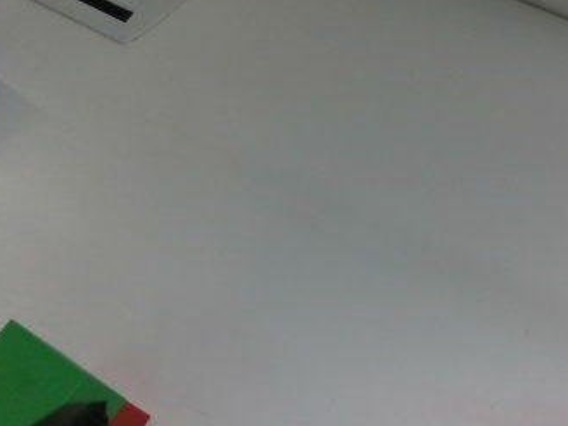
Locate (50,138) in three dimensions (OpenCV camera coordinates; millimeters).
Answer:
(-153, -49, 539)

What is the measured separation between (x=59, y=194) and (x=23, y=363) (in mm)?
153

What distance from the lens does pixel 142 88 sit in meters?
0.55

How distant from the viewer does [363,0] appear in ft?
1.83

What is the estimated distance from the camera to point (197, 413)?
44.2 centimetres

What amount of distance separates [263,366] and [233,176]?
0.13 meters

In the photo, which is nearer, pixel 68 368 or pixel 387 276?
pixel 68 368

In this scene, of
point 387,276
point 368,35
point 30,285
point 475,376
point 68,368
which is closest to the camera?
point 68,368

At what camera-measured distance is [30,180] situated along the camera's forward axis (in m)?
0.53

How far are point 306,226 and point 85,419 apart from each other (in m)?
0.38

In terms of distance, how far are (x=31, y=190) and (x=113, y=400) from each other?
0.582 ft

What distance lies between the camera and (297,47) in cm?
54.6

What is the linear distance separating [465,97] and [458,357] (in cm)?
17.8

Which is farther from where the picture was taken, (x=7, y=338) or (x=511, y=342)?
(x=511, y=342)

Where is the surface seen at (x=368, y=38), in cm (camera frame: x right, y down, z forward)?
(5.9, -12.1, 54.2)

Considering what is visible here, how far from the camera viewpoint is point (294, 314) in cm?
46.0

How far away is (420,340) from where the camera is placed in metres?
0.44

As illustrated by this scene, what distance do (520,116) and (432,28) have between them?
0.305 feet

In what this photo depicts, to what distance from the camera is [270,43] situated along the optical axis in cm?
55.0

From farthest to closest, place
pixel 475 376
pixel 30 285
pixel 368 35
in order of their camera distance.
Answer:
pixel 368 35, pixel 30 285, pixel 475 376

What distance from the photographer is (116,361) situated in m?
0.46

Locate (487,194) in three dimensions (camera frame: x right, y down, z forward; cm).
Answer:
(12.7, -1.2, 47.7)

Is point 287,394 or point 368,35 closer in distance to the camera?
point 287,394
